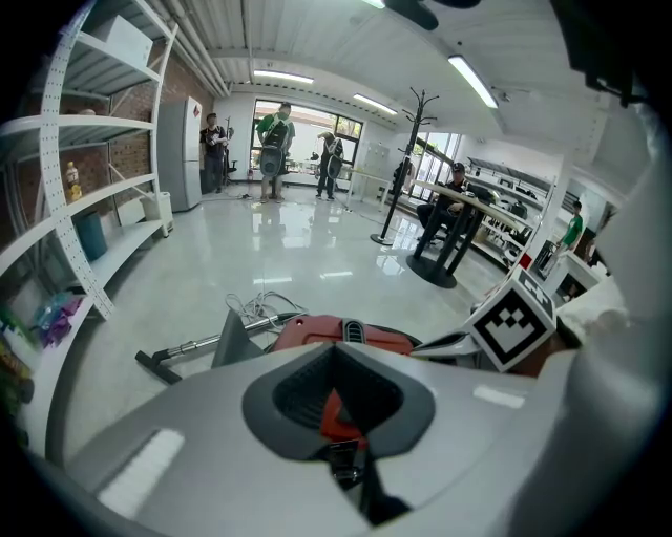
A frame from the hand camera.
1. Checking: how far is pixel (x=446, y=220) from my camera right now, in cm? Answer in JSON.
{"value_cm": 160.5}
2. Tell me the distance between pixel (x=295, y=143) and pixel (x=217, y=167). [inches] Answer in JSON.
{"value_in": 95.3}
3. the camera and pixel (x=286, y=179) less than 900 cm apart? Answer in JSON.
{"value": true}
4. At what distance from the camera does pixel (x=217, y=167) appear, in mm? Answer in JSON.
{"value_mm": 2413}
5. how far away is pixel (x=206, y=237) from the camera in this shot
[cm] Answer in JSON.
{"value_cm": 115.3}
